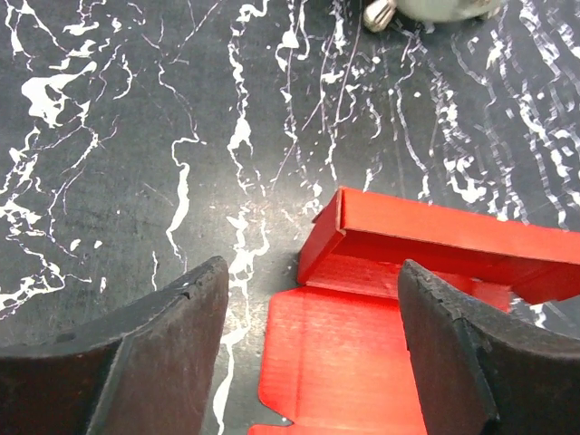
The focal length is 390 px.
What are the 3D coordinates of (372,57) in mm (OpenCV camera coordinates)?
(76, -145, 352)

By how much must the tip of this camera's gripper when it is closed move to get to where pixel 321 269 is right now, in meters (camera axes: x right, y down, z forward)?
(0.011, 0.013, 0.094)

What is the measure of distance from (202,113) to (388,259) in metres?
0.167

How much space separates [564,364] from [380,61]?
34.7 centimetres

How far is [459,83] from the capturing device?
36.6 centimetres

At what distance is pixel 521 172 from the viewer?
0.339m

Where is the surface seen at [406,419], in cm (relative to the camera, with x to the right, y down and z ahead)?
(7.1, 12.2, 23.0)

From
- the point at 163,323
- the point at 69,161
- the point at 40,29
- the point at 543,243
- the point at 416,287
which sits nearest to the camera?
the point at 163,323

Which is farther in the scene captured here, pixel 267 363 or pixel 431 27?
pixel 431 27

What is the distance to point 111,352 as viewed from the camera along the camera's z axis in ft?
0.227

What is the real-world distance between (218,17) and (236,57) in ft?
0.140

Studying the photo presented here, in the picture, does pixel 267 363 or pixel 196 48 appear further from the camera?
pixel 196 48

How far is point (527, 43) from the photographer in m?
0.424

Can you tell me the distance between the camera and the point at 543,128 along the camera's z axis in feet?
1.219

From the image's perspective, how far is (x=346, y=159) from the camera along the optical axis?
299mm

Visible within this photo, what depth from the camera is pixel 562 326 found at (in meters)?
0.283

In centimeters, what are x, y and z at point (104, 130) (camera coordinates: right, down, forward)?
(-12.0, -5.7, 26.3)

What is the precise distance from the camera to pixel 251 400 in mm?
218

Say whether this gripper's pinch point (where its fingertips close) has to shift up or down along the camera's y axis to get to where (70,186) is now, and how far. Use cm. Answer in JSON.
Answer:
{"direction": "up", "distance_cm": 3.8}

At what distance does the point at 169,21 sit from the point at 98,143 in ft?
0.402

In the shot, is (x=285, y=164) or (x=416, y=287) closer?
(x=416, y=287)

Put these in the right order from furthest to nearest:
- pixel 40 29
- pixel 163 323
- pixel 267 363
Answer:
pixel 40 29 > pixel 267 363 > pixel 163 323

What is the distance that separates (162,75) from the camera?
291mm

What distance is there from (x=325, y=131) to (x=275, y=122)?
1.55 inches

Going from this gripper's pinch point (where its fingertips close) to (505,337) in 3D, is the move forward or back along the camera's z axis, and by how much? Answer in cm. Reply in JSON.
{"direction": "back", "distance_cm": 7.7}

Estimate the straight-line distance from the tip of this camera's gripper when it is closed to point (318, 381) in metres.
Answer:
0.111

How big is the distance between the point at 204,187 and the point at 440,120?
0.216 m
